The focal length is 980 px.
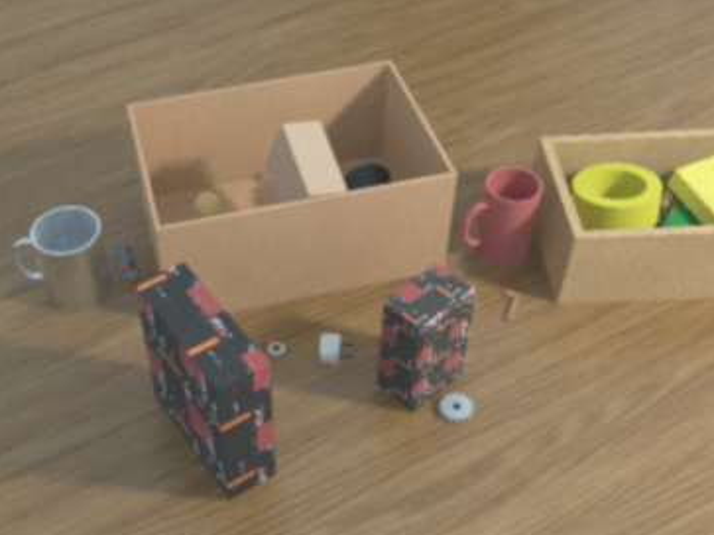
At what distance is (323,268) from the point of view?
1.286 m

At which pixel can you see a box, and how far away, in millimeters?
(209, 378), 953 millimeters

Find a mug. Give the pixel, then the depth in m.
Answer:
(69, 272), 1.223 m

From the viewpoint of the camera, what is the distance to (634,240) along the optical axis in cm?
124.9

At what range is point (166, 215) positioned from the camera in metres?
1.415

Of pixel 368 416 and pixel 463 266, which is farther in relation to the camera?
pixel 463 266

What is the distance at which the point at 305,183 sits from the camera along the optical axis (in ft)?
4.030

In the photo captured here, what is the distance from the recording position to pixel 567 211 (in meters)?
1.271

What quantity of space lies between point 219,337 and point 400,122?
0.537 m

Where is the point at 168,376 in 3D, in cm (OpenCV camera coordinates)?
(-21.3, 12.3, 108.4)

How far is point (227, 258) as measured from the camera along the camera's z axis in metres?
1.220

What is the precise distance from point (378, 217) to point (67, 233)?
41.9 centimetres

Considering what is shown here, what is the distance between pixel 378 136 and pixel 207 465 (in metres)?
0.611

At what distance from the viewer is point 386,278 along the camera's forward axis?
4.385ft

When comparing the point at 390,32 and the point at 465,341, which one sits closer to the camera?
the point at 465,341

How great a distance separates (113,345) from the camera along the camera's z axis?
4.078ft

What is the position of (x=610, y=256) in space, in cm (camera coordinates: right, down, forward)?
(31.5, -1.3, 126.6)

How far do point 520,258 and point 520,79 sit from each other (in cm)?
43.1
